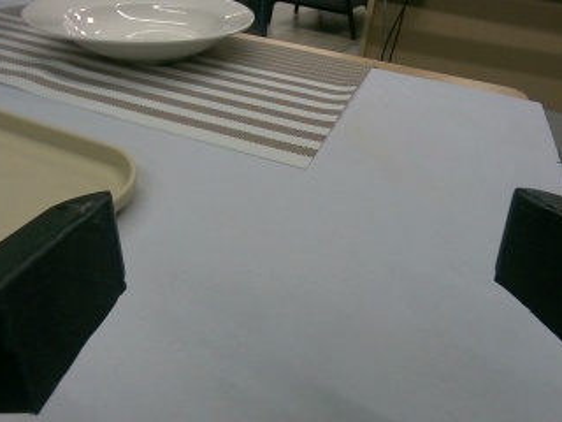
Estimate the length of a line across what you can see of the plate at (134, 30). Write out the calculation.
Actual size ≈ 16.8 cm
Edges: (41, 30), (241, 30)
Size in the image = 241 - 41 = 200 px
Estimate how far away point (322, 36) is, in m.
2.979
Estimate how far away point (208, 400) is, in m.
0.127
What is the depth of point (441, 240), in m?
0.197
